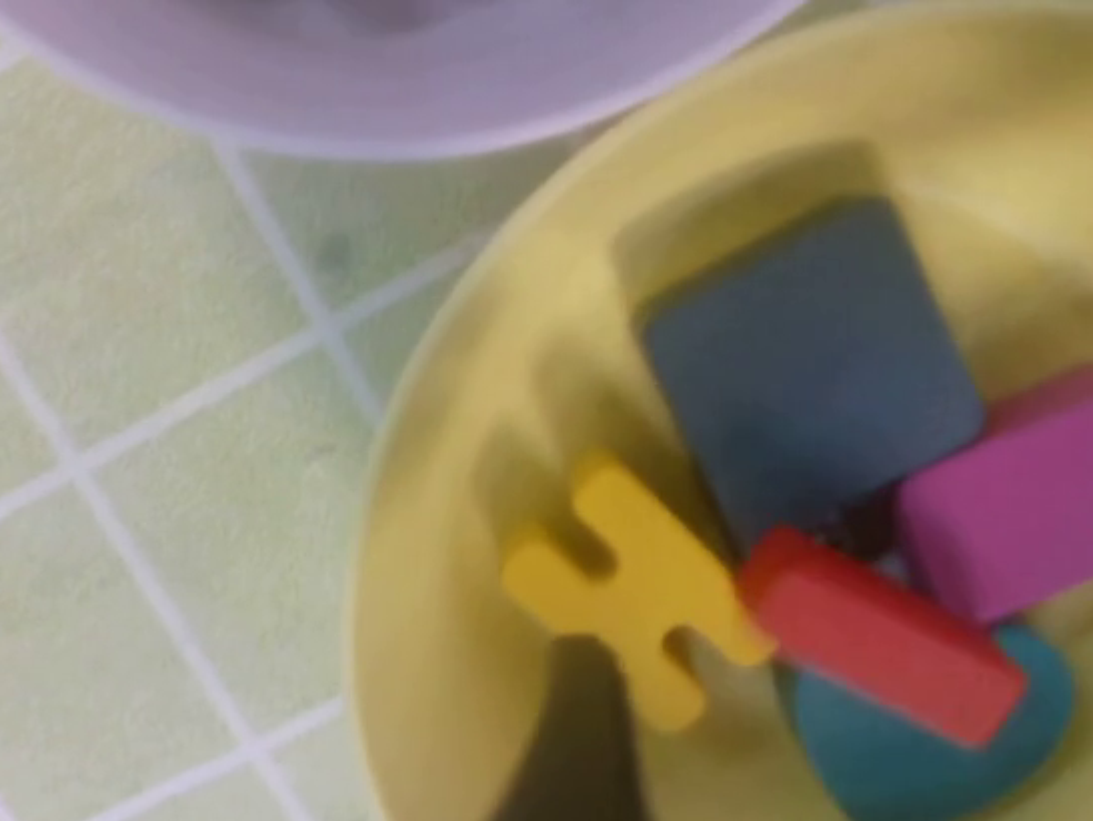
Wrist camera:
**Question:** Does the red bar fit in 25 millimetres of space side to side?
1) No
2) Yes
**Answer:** 2

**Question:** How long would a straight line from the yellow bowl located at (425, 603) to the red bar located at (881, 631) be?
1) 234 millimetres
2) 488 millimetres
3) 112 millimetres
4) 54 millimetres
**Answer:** 4

